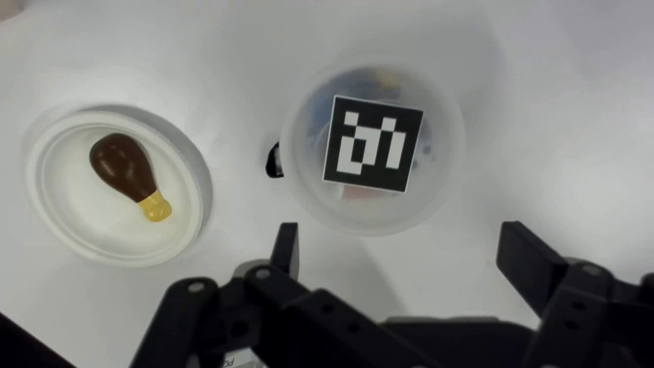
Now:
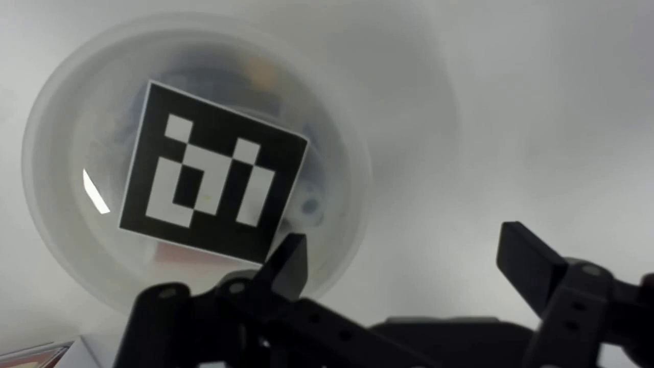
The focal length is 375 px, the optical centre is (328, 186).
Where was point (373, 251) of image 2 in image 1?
[470, 178]
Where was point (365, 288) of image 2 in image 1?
[469, 206]
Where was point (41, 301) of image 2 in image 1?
[255, 254]
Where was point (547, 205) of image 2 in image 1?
[599, 115]
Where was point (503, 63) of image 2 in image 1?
[543, 21]
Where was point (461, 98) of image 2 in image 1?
[516, 54]
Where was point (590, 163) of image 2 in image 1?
[629, 76]
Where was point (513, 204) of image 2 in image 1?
[571, 120]
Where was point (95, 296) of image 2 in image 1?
hidden
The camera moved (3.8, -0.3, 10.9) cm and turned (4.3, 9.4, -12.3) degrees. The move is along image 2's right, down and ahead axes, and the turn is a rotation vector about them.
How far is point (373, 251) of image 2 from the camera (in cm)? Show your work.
In image 1: (470, 178)
Lens distortion: small
Corrected for the turn = (470, 178) rotated by (-4.3, -9.4, 12.3) degrees = (400, 229)
Parallax in x = 400 − 373 = 27 px
Pixels from centre = 400 − 328 = 72 px
Depth = (focal length × move right − pixels from centre × move ahead) ÷ parallax = (375 × 3.8 − 72 × 10.9) ÷ 27 = (1425 − 784.8) ÷ 27 = 640.2 ÷ 27 = 23.7 cm
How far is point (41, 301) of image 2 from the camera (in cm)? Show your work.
In image 1: (255, 254)
Lens distortion: small
Corrected for the turn = (255, 254) rotated by (-4.3, -9.4, 12.3) degrees = (170, 262)
Parallax in x = 170 − 41 = 129 px
Pixels from centre = 170 − 328 = -158 px
Depth = (focal length × move right − pixels from centre × move ahead) ÷ parallax = (375 × 3.8 − (-158) × 10.9) ÷ 129 = (1425 − (-1722.2)) ÷ 129 = 3147.2 ÷ 129 = 24.4 cm
